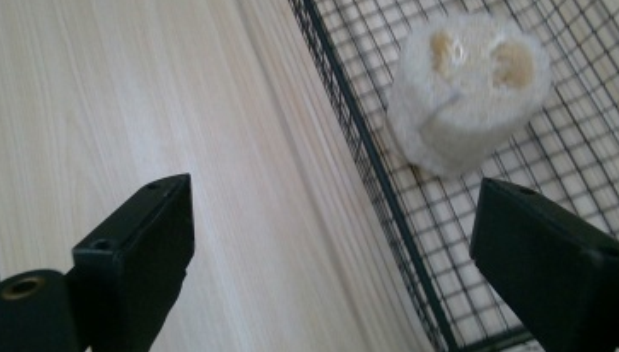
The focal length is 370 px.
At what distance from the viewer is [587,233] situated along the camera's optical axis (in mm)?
69

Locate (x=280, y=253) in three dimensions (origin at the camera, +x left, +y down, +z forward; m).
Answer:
(0.018, 0.047, 0.226)

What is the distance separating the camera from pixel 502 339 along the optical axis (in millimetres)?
209

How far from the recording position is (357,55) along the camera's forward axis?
0.803 ft

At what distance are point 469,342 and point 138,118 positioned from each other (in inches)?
9.74

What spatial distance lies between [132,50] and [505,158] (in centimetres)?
26.0

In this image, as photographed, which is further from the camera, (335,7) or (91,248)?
(335,7)

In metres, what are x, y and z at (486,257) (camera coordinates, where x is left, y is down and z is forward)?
(-0.043, 0.020, 0.092)

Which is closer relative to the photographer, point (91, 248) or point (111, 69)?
point (91, 248)

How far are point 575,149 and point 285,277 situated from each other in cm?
18.9

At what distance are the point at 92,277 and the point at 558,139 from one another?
252 mm

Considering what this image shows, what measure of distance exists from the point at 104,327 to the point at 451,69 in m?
0.148

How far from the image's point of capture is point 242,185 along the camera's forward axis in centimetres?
23.5

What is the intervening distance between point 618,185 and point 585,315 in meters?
0.203

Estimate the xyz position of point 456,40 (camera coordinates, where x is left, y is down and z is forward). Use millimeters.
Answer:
(-62, -58, 159)

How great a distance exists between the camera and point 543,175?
22.3 centimetres

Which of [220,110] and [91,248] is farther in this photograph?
[220,110]

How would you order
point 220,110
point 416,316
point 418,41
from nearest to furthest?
point 418,41
point 416,316
point 220,110

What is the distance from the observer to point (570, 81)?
23.2 centimetres

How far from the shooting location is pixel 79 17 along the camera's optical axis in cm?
26.7

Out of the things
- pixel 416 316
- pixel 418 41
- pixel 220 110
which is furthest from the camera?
pixel 220 110

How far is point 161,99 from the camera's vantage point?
0.820ft

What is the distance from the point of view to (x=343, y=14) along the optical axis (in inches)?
9.92
